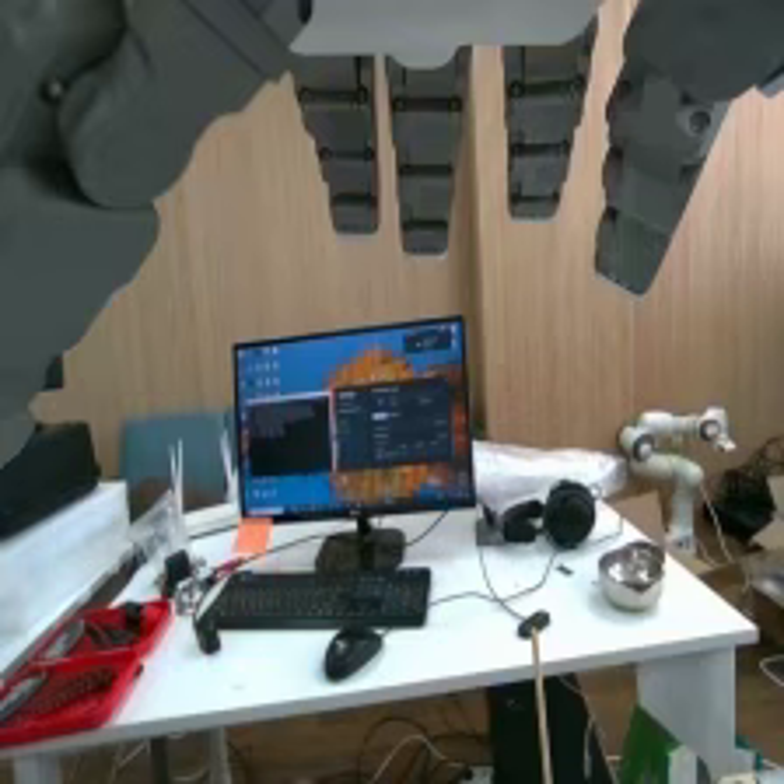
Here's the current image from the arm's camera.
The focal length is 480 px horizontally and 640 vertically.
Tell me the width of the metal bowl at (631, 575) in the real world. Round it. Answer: 4 inches
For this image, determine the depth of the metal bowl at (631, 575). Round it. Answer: 33 inches
